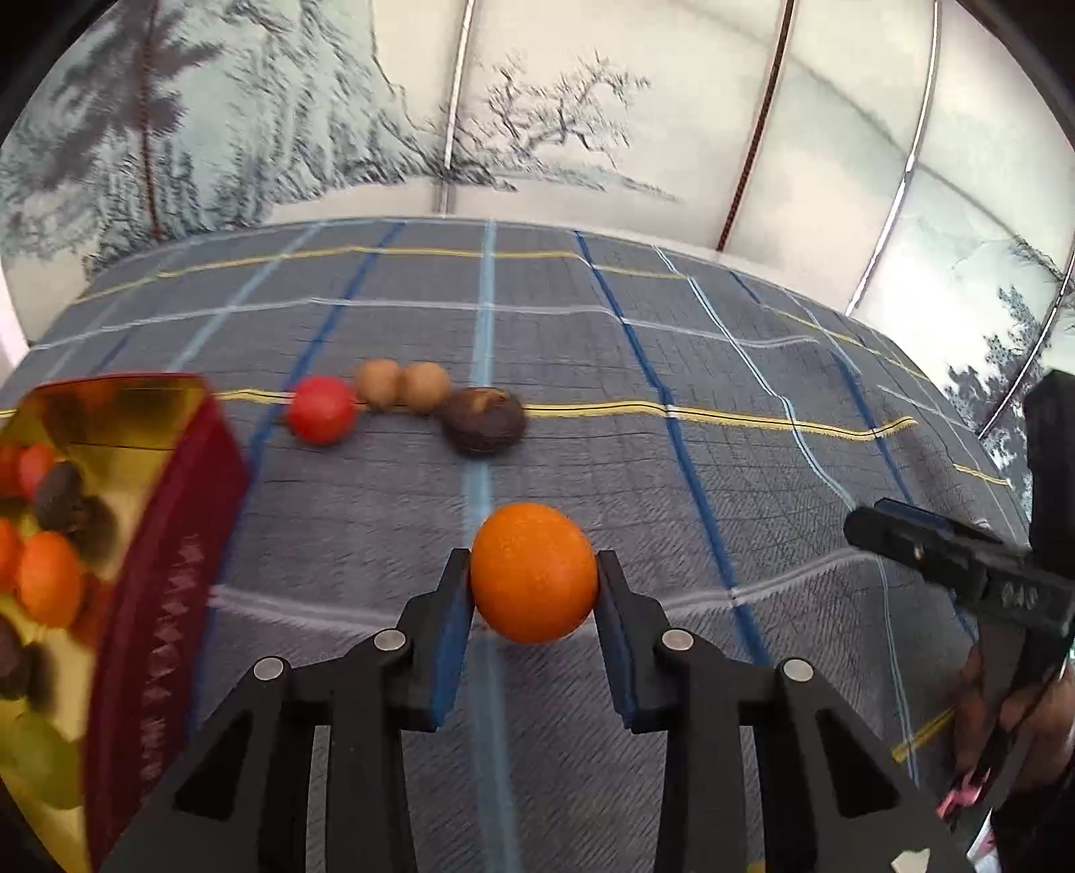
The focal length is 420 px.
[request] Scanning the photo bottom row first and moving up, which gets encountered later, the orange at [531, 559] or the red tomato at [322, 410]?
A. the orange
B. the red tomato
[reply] B
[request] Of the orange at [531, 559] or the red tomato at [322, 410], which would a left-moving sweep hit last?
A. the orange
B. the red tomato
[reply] B
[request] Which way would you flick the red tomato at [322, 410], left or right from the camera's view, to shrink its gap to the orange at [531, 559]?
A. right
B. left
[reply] A
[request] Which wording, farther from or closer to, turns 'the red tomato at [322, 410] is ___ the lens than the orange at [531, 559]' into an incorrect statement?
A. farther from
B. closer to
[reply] B
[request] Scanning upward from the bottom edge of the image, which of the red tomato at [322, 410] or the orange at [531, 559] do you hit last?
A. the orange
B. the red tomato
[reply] B
